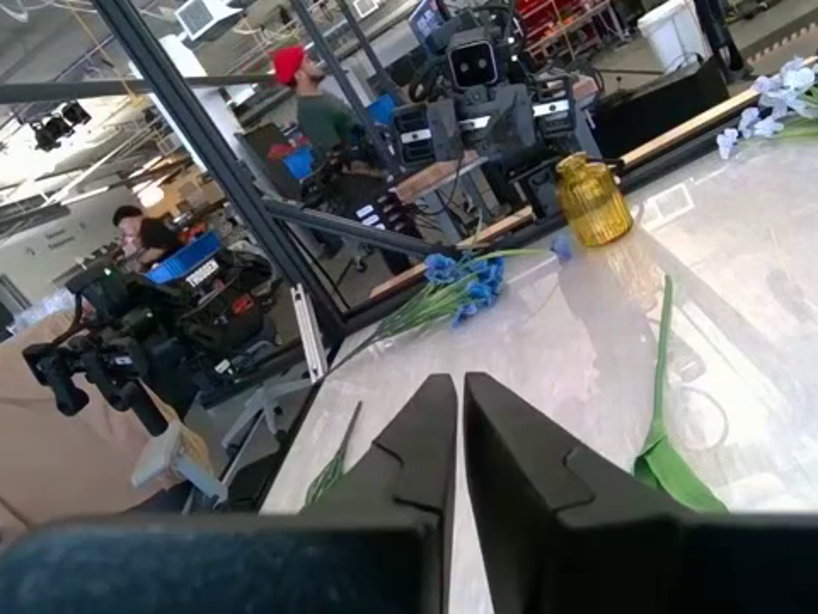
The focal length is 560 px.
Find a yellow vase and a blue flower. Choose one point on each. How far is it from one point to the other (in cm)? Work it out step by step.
Yellow vase: at (592, 203), depth ≈ 54.5 cm
Blue flower: at (563, 241), depth ≈ 60.5 cm
Offset in the image plane ≈ 3.3 cm
Depth offset = 60.5 - 54.5 = 6.0 cm
Straight-line distance = sqrt(offset in the image plane^2 + depth offset^2) = sqrt(3.3^2 + 6.0^2) = 6.8 cm
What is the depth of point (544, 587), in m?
0.067
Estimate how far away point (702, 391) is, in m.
0.324
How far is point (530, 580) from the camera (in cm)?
7.3
